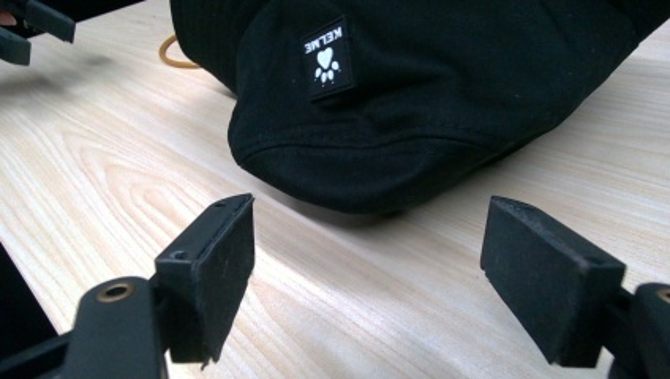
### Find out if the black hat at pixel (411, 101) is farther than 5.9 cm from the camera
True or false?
true

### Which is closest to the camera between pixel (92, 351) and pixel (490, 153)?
Pretty sure it's pixel (92, 351).

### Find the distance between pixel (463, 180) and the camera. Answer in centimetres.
I'd estimate 18.4 cm.

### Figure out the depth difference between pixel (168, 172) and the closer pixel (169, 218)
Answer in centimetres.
About 3.1 cm further away.

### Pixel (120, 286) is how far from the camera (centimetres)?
Its depth is about 6.3 cm.

